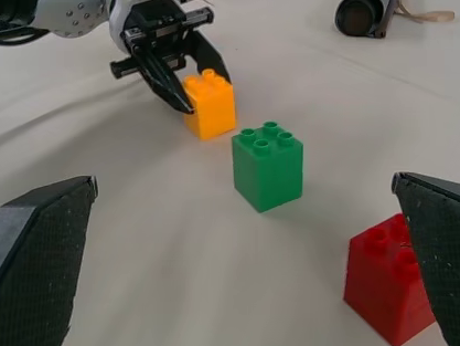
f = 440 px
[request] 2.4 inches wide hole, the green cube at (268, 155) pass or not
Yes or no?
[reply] Yes.
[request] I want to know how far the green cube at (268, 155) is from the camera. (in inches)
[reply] Maybe 9.5 inches.
